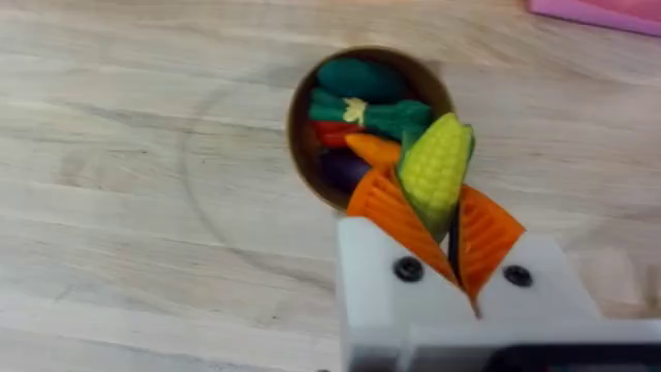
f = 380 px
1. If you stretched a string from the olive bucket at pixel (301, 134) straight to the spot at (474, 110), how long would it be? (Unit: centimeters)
19.6 cm
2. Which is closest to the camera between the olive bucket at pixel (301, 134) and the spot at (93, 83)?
The olive bucket at pixel (301, 134)
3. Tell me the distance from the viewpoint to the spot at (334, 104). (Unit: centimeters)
30.9 cm
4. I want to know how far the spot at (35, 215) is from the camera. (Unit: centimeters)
43.3 cm
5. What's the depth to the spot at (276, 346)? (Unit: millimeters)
421 mm
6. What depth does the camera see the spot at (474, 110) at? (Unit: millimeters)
406 mm
